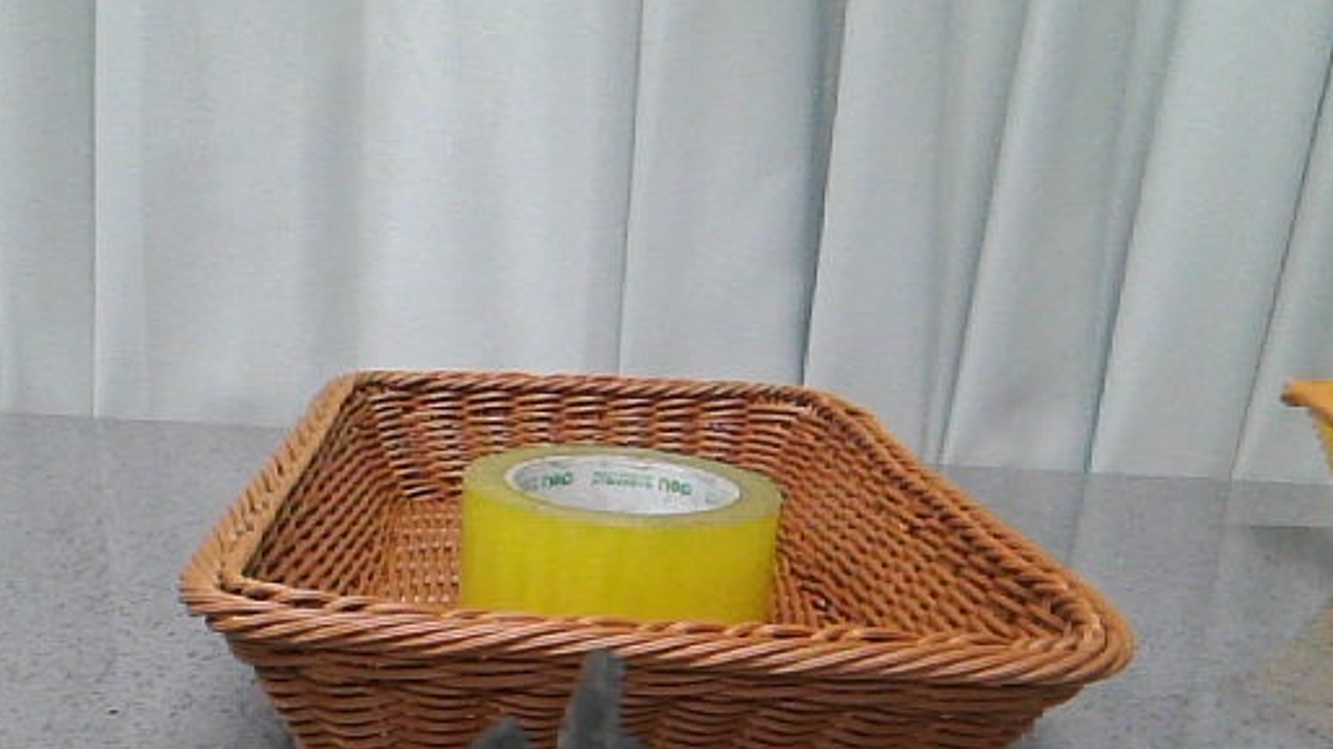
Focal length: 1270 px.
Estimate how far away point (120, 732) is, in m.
0.378
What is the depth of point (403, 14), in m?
0.716
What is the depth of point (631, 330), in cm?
77.0
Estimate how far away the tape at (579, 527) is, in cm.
42.1
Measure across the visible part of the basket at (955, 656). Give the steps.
Physical span ≈ 23.9 cm
Edges: (182, 589), (1100, 600)
Span in the image = √((1100 − 182)² + (600 − 589)²) = 918 px
